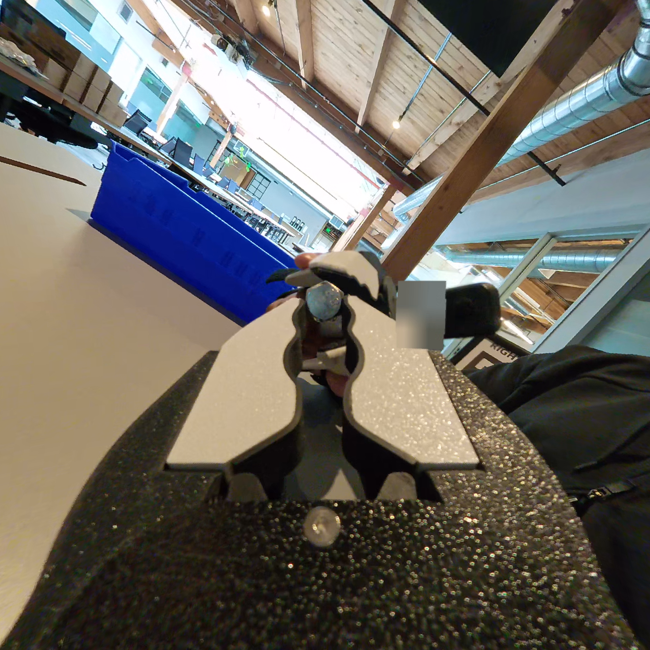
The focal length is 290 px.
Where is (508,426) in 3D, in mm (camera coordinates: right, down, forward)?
(45, 25, 73)

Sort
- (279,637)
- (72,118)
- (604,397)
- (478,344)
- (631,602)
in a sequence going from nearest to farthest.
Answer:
(279,637), (631,602), (604,397), (478,344), (72,118)

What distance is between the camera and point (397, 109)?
4689mm

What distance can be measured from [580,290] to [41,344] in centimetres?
477.8

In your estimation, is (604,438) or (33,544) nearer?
(33,544)

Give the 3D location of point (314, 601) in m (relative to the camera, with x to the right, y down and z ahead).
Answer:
(-0.002, 0.040, 0.042)

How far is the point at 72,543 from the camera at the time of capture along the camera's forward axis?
0.050 metres

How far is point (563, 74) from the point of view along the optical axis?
5.276 feet

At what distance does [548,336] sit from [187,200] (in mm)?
2536

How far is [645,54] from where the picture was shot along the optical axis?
1.459 meters

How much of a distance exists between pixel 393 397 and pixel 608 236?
3250mm

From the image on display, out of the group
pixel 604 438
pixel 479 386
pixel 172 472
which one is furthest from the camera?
pixel 479 386

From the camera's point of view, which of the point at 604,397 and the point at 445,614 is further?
the point at 604,397

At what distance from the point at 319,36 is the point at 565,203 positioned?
4083 mm

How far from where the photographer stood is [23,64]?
1.619 meters

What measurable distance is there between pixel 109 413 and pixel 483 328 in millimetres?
267

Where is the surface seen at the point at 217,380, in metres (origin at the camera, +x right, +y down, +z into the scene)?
(-0.031, 0.016, 0.084)

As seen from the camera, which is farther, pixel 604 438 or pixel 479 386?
pixel 479 386

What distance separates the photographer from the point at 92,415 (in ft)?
0.536

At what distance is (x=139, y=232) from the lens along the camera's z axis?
15.61 inches

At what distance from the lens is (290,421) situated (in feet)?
0.237

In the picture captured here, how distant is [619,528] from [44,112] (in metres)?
2.934

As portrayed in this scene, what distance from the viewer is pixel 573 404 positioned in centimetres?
33.8
